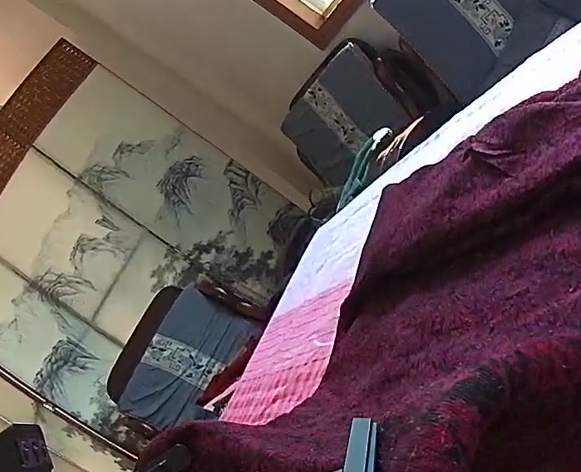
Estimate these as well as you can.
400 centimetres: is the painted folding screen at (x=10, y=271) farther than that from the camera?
No
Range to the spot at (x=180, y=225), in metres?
2.292 metres
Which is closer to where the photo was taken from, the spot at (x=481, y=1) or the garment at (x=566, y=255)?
The garment at (x=566, y=255)
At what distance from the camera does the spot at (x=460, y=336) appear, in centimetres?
31.1 centimetres
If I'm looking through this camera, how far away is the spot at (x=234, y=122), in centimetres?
241.7 centimetres
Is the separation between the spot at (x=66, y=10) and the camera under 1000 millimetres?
No
